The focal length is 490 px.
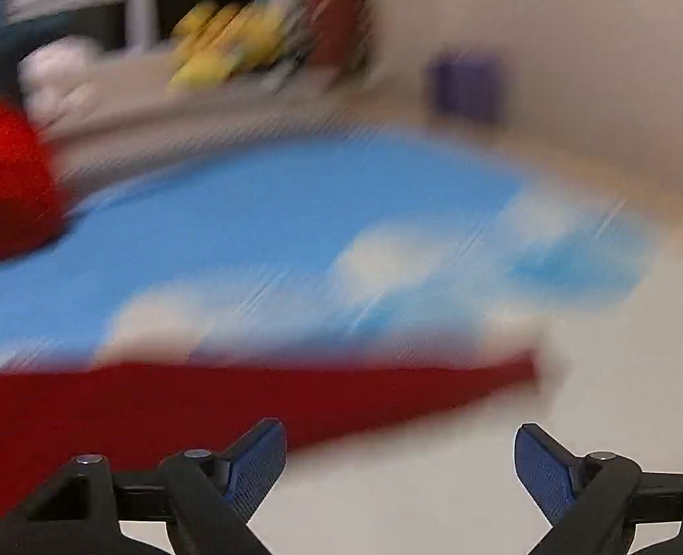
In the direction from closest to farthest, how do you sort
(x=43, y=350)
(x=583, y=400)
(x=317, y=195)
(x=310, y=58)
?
(x=583, y=400), (x=43, y=350), (x=317, y=195), (x=310, y=58)

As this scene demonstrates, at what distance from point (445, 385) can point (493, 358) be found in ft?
0.23

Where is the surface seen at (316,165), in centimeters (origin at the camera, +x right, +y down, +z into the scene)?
(-6.0, -25.3, 110.8)

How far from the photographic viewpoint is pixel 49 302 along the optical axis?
2.072 feet

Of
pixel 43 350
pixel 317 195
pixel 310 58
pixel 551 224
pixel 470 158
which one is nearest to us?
pixel 43 350

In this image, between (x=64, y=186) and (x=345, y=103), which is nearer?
(x=64, y=186)

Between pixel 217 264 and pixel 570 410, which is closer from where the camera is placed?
pixel 570 410

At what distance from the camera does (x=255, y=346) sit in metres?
0.52

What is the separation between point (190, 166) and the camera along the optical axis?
1.16 metres

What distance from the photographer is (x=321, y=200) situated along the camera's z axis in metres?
0.91

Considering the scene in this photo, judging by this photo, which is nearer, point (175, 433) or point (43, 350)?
point (175, 433)

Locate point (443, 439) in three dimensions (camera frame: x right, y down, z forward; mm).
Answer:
(84, 136, 395)

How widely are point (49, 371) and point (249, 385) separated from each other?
248 millimetres

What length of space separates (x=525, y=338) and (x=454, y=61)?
3.489 feet

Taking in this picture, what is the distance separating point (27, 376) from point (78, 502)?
514 millimetres

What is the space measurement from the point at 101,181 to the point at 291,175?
487 mm

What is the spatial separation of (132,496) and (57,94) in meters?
1.36

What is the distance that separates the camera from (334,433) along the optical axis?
1.339 ft

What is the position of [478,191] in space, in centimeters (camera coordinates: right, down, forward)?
(26.1, -17.0, 92.6)

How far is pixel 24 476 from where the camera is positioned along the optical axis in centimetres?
35.3

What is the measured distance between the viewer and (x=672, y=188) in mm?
1013

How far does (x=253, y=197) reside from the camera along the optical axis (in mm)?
940

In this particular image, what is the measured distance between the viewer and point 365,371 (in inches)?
18.83
